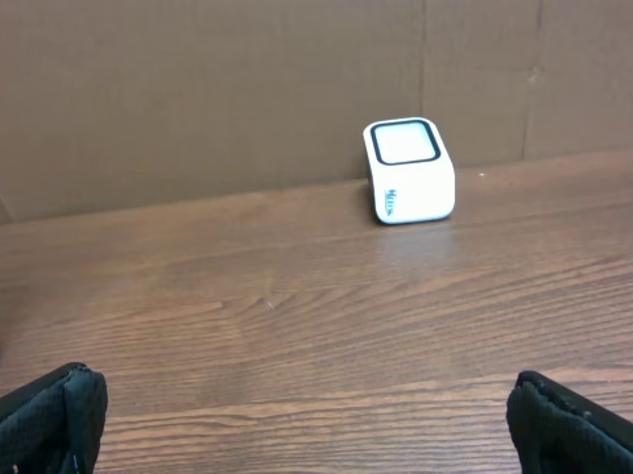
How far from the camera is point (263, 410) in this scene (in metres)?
0.294

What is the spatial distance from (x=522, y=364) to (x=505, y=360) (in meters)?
0.011

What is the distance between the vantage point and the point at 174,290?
0.429 meters

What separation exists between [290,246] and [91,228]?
0.978ft

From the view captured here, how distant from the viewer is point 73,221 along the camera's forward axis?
1.974ft

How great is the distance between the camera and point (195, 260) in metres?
0.475

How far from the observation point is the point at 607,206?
0.482m

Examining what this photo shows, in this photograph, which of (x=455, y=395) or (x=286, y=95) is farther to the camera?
(x=286, y=95)

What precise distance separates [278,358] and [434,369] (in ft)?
0.384

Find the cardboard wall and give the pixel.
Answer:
(210, 91)

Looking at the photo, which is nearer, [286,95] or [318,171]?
[286,95]

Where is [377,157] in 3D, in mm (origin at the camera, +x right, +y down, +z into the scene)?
(70, -91, 493)

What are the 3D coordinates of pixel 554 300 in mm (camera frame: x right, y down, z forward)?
(197, 53, 358)

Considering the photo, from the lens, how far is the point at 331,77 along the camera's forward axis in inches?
22.21

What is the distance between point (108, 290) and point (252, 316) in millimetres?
172

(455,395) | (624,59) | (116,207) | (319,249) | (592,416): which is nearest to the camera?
(592,416)

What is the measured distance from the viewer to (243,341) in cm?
35.5

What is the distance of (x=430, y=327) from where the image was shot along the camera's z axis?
0.347 metres
